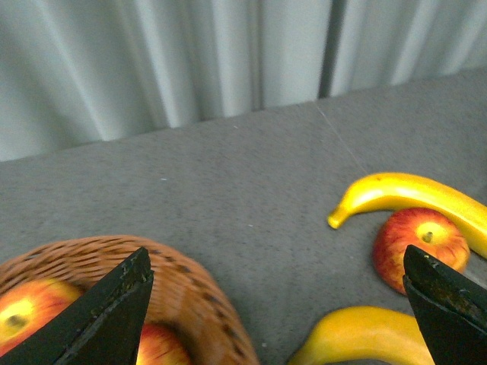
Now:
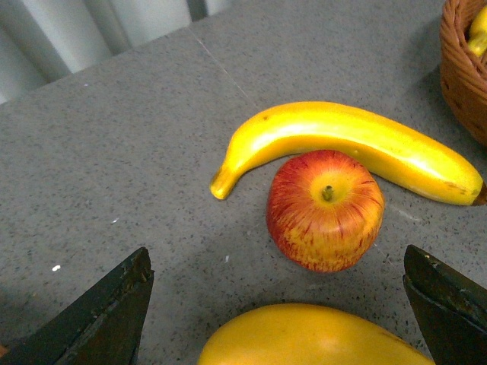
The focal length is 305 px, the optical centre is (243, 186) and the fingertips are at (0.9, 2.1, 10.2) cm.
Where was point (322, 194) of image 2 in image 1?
[424, 236]
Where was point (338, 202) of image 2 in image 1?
[437, 244]
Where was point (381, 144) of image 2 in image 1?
[467, 216]
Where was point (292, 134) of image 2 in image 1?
[397, 195]
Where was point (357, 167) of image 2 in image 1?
[452, 225]
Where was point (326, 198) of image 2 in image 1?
[427, 240]
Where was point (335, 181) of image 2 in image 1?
[435, 230]
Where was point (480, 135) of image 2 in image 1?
out of view
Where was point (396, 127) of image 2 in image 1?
[479, 206]
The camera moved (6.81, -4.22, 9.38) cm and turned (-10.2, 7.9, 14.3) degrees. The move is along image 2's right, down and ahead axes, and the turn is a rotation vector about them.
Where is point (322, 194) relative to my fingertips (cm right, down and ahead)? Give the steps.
Match in image 1: (424, 236)
Lens distortion: small
Corrected for the turn = (424, 236) rotated by (10.2, -7.9, -14.3) degrees = (371, 142)
Shift in y = 142 − 194 = -52 px
Pixels from centre = 142 − 186 = -44 px
Depth = (focal length × move down − pixels from centre × move ahead) / shift = (305 × (-4.22) − (-44) × 9.38) / (-52) = (-1287.1 − (-412.72)) / (-52) = -874.38 / (-52) = 16.8 cm
Right of the camera = (x − centre x) × depth / focal length = (322 − 243) × 16.8 / 305 = 4.4 cm
Down from the camera = (y − centre y) × depth / focal length = (194 − 186) × 16.8 / 305 = 0.4 cm
From the fingertips = (right, down, depth) − fingertips = (4.4, 0.4, 16.8) − (0.9, 2.1, 10.2) = (3.5, -1.7, 6.6) cm
If I closed now, would that point be between the fingertips? no
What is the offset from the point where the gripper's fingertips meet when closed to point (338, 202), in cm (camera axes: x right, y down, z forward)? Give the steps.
Match in image 1: (437, 244)
Lens distortion: small
Corrected for the turn = (437, 244) rotated by (10.2, -7.9, -14.3) degrees = (383, 147)
Shift in y = 147 − 202 = -55 px
Pixels from centre = 147 − 186 = -39 px
Depth = (focal length × move down − pixels from centre × move ahead) / shift = (305 × (-4.22) − (-39) × 9.38) / (-55) = (-1287.1 − (-365.82)) / (-55) = -921.28 / (-55) = 16.8 cm
Right of the camera = (x − centre x) × depth / focal length = (338 − 243) × 16.8 / 305 = 5.2 cm
Down from the camera = (y − centre y) × depth / focal length = (202 − 186) × 16.8 / 305 = 0.9 cm
From the fingertips = (right, down, depth) − fingertips = (5.2, 0.9, 16.8) − (0.9, 2.1, 10.2) = (4.3, -1.2, 6.6) cm
If I closed now, would that point be between the fingertips? no
